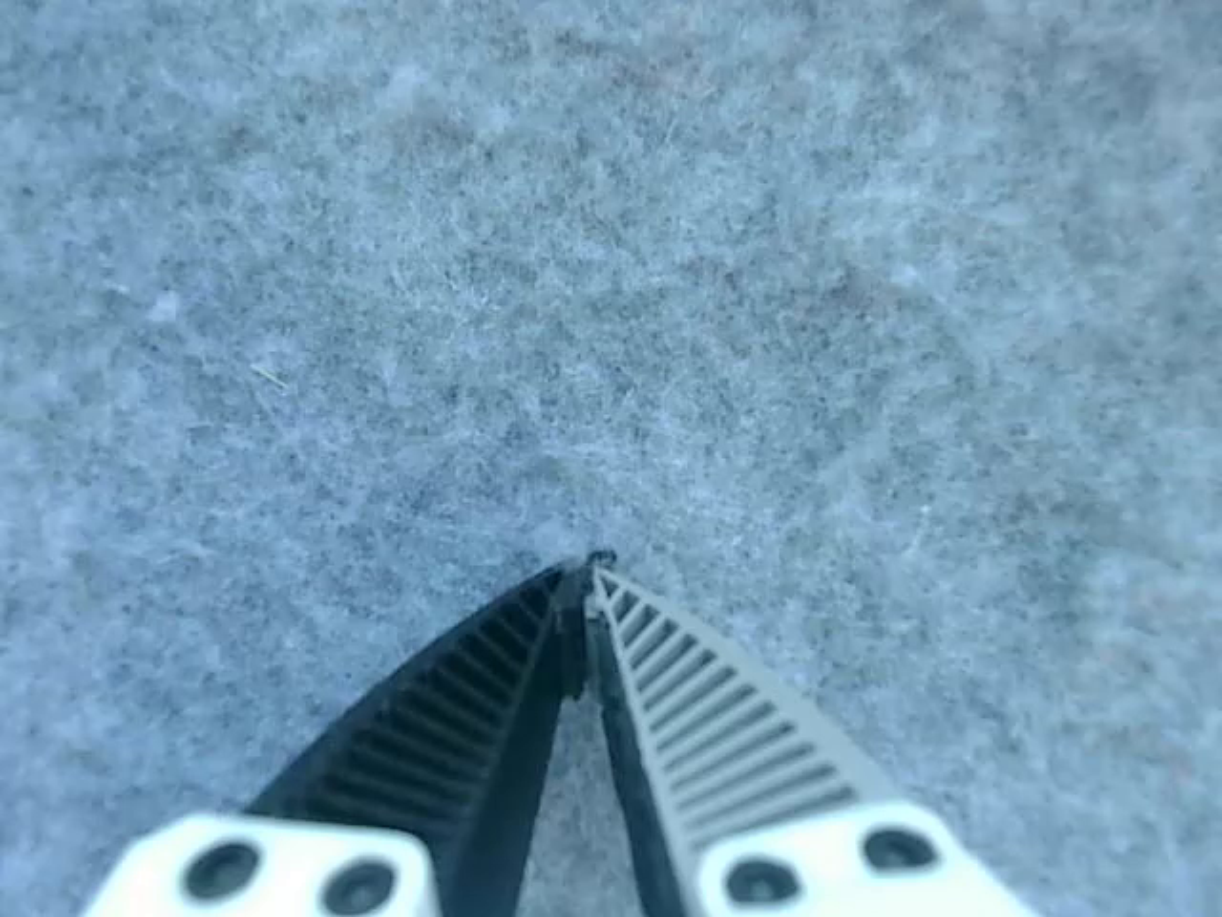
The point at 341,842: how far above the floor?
5.8 cm
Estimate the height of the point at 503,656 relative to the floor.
2.2 cm
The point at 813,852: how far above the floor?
5.4 cm
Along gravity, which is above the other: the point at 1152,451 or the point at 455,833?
The point at 455,833
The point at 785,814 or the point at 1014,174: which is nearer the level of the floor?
The point at 1014,174
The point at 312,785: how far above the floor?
4.7 cm
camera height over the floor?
12.7 cm
